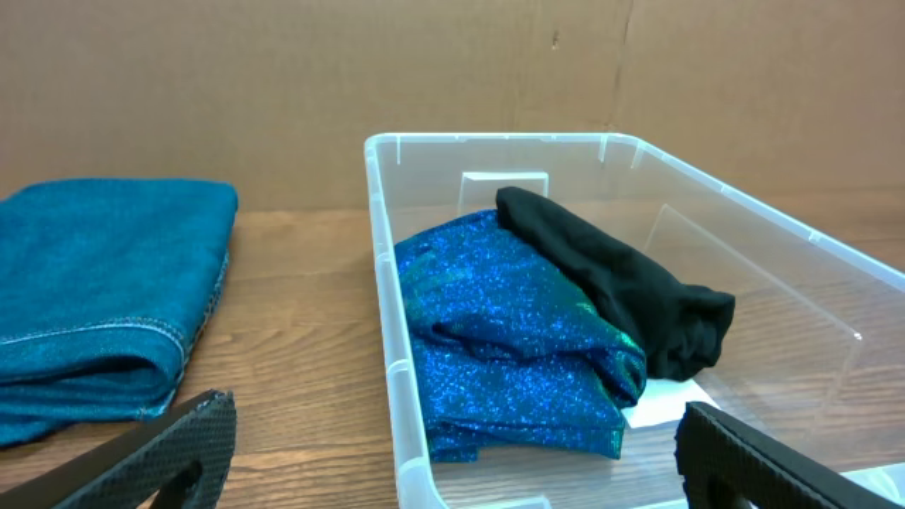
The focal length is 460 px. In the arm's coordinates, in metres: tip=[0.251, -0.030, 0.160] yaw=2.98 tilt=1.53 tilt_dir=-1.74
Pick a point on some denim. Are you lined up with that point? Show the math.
Denim: pixel (115, 255)
Going straight down, the gripper lands: below the picture
Gap right in the picture: about -0.269 m
Gap up in the picture: about 0.258 m
Picture right, in the arm's axes = (cos(yaw), sin(yaw)) = (cos(2.98), sin(2.98)) = (-0.987, 0.161)
Picture up, in the arm's axes = (-sin(yaw), cos(yaw)) = (-0.161, -0.987)
Move = gap right * picture right + gap up * picture up = -0.269 * (-0.987, 0.161) + 0.258 * (-0.161, -0.987) = (0.224, -0.298) m
Goal = tip + move = (0.251, -0.030) + (0.224, -0.298) = (0.475, -0.328) m
Distance to move = sqrt(0.224^2 + (-0.298)^2) = 0.373 m
Lined up (within 0.02 m)? 0.373 >= 0.02, so no
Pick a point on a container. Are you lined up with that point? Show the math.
Container: pixel (806, 379)
Going straight down, the gripper lands: below the picture
Gap right in the picture: about 0.247 m
Gap up in the picture: about 0.162 m
Picture right, in the arm's axes = (cos(yaw), sin(yaw)) = (cos(2.98), sin(2.98)) = (-0.987, 0.161)
Picture up, in the arm's axes = (-sin(yaw), cos(yaw)) = (-0.161, -0.987)
Move = gap right * picture right + gap up * picture up = 0.247 * (-0.987, 0.161) + 0.162 * (-0.161, -0.987) = (-0.270, -0.120) m
Goal = tip + move = (0.251, -0.030) + (-0.270, -0.120) = (-0.019, -0.150) m
Distance to move = sqrt((-0.270)^2 + (-0.120)^2) = 0.295 m
Lined up (within 0.02 m)? 0.295 >= 0.02, so no
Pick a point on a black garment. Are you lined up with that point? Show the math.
Black garment: pixel (673, 316)
Going straight down, the gripper lands: below the picture
Gap right in the picture: about 0.153 m
Gap up in the picture: about 0.181 m
Picture right, in the arm's axes = (cos(yaw), sin(yaw)) = (cos(2.98), sin(2.98)) = (-0.987, 0.161)
Picture up, in the arm's axes = (-sin(yaw), cos(yaw)) = (-0.161, -0.987)
Move = gap right * picture right + gap up * picture up = 0.153 * (-0.987, 0.161) + 0.181 * (-0.161, -0.987) = (-0.180, -0.154) m
Goal = tip + move = (0.251, -0.030) + (-0.180, -0.154) = (0.071, -0.184) m
Distance to move = sqrt((-0.180)^2 + (-0.154)^2) = 0.237 m
Lined up (within 0.02 m)? 0.237 >= 0.02, so no
